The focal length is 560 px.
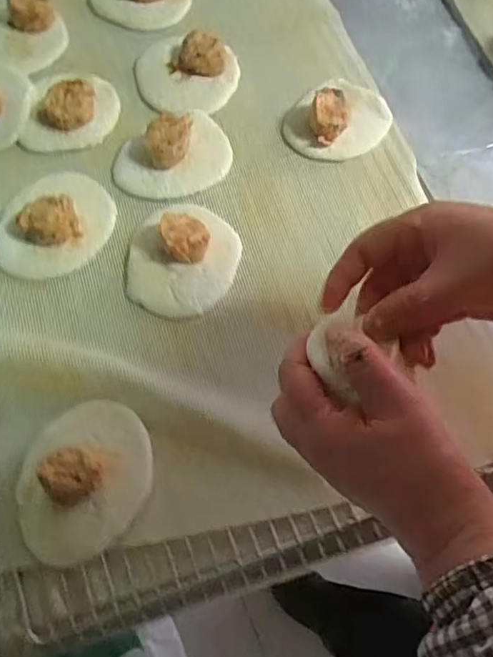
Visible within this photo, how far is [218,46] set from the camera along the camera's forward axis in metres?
0.52

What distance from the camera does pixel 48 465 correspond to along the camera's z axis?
14.26 inches

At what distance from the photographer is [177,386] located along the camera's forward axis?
0.40 m

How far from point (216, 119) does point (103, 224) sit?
0.461 feet

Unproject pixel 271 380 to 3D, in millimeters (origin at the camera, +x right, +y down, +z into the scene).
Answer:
(19, 39, 418)

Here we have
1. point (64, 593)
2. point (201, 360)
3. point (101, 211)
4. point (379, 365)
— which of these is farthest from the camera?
point (101, 211)

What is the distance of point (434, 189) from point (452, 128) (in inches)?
2.90

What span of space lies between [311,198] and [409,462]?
28.9cm

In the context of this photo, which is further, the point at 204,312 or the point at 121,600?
the point at 204,312

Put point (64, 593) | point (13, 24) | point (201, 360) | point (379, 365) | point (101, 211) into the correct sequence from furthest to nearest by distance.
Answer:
point (13, 24) > point (101, 211) > point (201, 360) > point (64, 593) > point (379, 365)

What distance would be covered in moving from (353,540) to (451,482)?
14.8 cm

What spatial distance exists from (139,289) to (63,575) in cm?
21.2

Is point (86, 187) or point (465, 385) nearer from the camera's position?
point (465, 385)

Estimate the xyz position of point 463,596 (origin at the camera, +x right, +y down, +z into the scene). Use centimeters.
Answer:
(9.0, 11.1, 23.2)

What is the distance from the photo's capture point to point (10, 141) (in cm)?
49.8

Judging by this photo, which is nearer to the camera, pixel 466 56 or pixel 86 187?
pixel 86 187

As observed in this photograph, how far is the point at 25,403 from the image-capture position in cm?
39.9

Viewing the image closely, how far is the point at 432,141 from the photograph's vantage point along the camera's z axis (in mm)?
547

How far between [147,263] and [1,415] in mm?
158

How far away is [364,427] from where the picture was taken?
0.26 meters

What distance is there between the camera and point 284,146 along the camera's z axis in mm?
495

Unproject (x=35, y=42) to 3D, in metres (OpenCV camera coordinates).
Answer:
(-0.200, -0.270, 0.541)

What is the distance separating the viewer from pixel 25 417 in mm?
394
